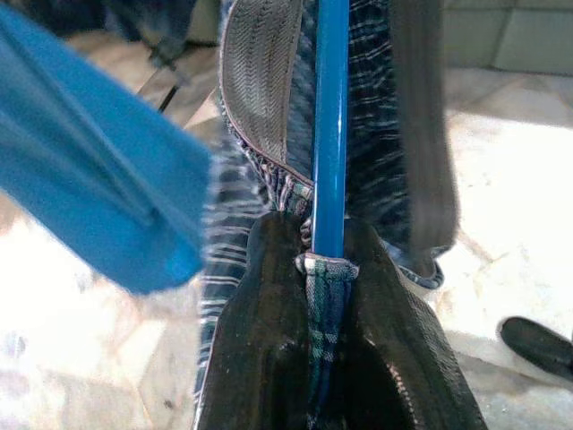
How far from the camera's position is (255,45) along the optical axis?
4.78 inches

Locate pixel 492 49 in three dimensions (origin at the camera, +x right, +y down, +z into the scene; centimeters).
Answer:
(47.5, -38.6, 82.4)

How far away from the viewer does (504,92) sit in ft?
2.919

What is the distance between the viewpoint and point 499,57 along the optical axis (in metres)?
0.838

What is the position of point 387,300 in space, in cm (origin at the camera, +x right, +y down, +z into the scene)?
(1.7, 1.5, 6.2)

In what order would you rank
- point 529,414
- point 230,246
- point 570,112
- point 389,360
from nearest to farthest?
point 389,360
point 230,246
point 529,414
point 570,112

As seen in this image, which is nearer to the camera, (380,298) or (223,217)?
(380,298)

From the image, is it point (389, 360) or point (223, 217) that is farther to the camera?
point (223, 217)

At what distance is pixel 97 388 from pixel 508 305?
93.3 cm

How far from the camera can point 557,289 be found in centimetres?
68.9

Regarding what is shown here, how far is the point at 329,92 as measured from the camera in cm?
8.3

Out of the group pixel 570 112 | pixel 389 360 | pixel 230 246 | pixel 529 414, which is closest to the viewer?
pixel 389 360

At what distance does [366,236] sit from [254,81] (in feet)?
0.233

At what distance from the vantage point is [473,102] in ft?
2.959

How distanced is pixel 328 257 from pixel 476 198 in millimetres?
850

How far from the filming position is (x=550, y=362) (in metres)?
0.628

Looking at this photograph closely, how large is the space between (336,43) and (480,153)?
0.889m

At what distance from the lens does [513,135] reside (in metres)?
0.844

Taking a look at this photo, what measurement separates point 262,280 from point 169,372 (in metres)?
0.879

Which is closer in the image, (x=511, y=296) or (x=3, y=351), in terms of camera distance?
(x=511, y=296)

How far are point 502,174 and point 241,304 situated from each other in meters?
0.911

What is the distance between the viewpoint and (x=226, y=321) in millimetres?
60

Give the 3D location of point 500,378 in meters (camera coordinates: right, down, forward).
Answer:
(0.387, 0.294, 0.649)
